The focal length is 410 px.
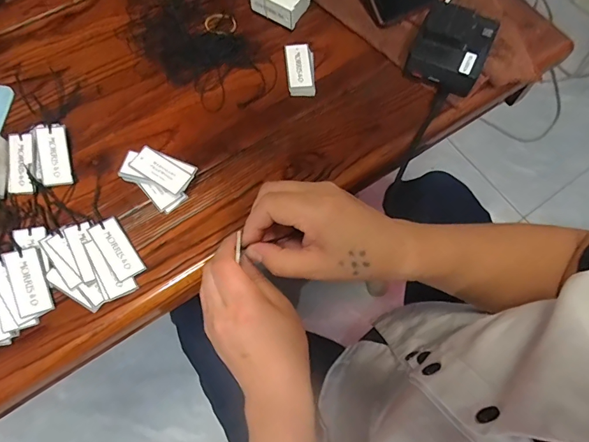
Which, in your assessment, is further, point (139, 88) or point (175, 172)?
point (139, 88)

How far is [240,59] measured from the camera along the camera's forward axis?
1.492ft

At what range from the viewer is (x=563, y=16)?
1461 millimetres

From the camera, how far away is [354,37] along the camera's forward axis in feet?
1.52

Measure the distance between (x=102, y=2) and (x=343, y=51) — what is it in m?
0.29

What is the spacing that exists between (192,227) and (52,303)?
134mm

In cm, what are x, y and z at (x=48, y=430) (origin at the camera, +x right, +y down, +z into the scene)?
(-57.8, 49.2, 96.8)

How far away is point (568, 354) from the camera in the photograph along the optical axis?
212 millimetres

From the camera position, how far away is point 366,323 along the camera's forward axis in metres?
0.98

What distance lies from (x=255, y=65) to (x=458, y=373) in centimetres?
35.9

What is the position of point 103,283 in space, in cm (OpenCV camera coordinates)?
(-16.4, 5.4, 35.4)

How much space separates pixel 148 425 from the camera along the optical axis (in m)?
0.96

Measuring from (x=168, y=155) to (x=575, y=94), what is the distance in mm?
1351

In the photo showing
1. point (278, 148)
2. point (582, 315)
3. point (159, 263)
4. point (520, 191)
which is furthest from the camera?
point (520, 191)

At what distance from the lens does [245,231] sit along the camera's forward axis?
0.30m

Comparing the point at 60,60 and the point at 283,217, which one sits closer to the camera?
the point at 283,217

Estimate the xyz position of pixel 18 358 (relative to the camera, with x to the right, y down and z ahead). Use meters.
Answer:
(-0.229, 0.114, 0.341)

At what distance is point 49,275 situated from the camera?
359 mm

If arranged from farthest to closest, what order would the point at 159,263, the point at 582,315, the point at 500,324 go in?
the point at 159,263 → the point at 500,324 → the point at 582,315

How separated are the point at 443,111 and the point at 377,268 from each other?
0.751 feet

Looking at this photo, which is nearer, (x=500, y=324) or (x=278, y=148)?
(x=500, y=324)

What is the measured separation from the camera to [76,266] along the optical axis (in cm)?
35.6

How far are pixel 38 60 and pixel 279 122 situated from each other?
27.5 cm
